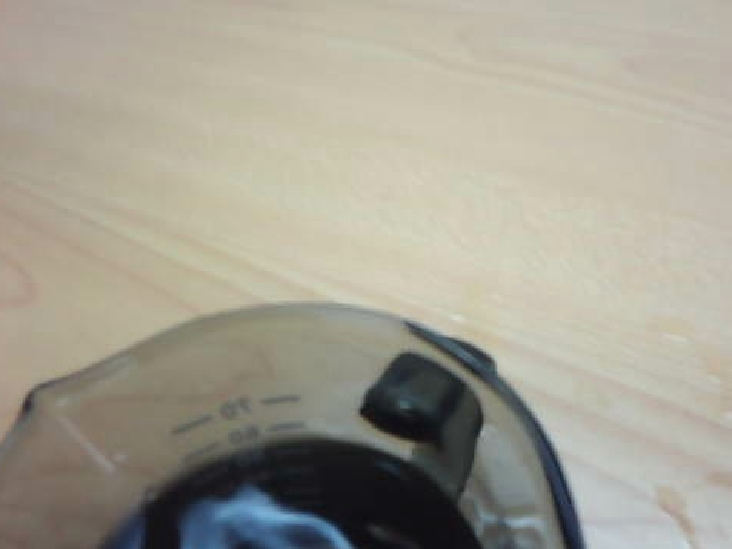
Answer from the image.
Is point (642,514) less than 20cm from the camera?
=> Yes.
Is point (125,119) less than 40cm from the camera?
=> Yes.
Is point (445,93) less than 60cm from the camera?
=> Yes.
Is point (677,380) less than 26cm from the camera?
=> Yes.
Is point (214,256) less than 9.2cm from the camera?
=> No.
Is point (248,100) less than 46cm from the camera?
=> Yes.
